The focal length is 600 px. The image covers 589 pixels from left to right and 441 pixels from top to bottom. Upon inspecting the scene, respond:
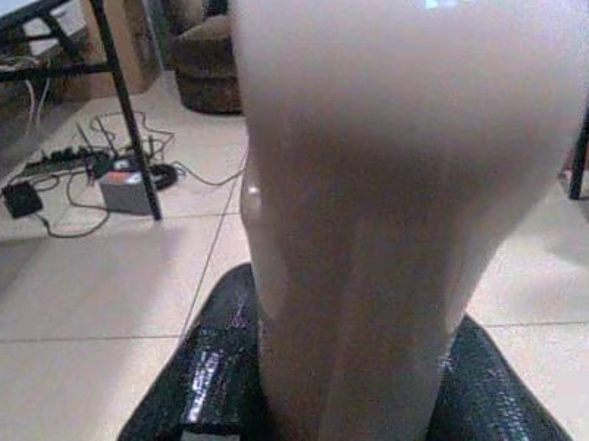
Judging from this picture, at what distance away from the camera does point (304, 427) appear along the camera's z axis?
6.1 centimetres

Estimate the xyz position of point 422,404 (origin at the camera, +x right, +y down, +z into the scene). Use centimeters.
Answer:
(1.4, 2.0, 6.5)

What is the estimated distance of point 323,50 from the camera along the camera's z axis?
0.063 meters

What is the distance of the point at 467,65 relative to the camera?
62 mm

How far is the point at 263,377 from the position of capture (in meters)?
0.062

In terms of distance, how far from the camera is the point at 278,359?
6.0cm

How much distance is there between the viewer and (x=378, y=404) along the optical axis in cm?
5.9

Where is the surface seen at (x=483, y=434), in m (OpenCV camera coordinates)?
(0.019, 0.021, 0.058)

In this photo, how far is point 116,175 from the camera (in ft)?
5.416

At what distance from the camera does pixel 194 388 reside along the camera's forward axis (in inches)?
2.35

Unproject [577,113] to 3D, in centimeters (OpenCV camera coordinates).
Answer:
(3.3, -1.2, 7.0)

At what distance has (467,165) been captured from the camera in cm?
6.4
